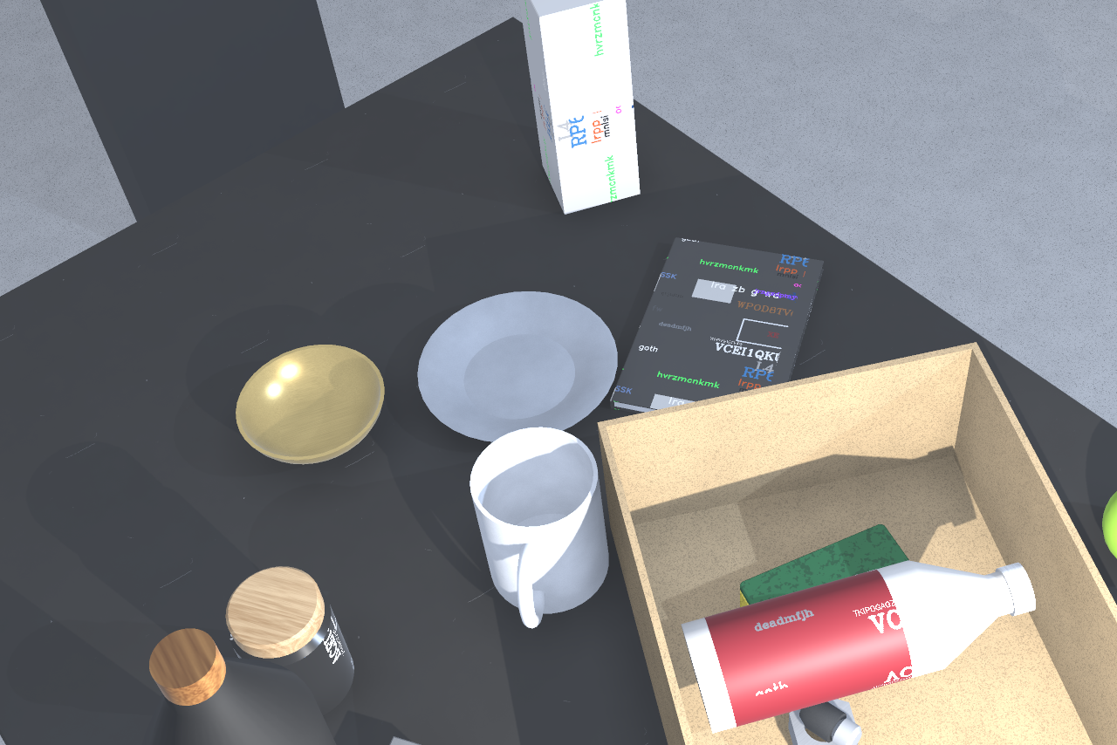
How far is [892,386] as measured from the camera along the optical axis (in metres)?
0.96

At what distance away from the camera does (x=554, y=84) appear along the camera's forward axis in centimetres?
115.0

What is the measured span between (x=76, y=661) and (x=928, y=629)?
0.58 m

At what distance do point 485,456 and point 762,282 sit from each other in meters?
0.32

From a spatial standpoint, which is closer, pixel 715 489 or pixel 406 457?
pixel 715 489

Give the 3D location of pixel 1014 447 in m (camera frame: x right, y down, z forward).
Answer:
(0.292, 0.048, 0.912)

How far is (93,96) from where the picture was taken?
7.885 feet

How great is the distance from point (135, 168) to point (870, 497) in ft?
5.91

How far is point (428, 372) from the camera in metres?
1.13

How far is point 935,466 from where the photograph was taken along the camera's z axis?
103.5 centimetres

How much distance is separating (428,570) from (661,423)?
0.682ft

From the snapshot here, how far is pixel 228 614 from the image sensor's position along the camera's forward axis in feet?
2.95

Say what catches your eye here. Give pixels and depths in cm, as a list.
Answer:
- bowl (311, 404): 113.3 cm
- jar (291, 631): 88.6 cm

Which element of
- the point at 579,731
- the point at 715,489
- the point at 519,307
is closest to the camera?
the point at 579,731

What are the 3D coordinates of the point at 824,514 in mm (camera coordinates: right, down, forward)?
(189, 101, 1017)

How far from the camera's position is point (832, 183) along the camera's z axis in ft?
8.64

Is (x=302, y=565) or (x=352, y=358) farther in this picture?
(x=352, y=358)

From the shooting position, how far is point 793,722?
893 mm
